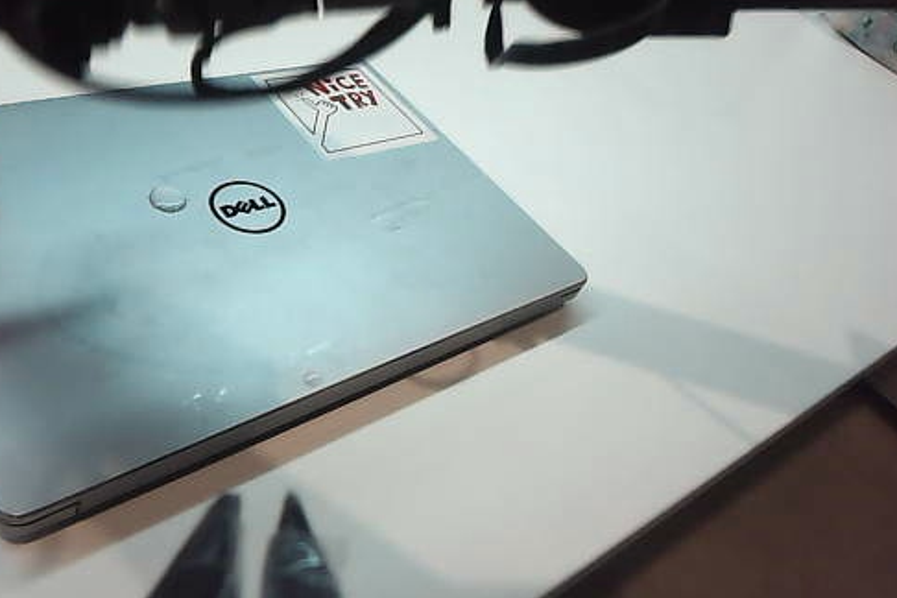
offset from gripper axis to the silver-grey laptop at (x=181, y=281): left by 68 mm, then down by 146 mm
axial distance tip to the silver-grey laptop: 256 mm
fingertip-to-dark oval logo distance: 349 mm
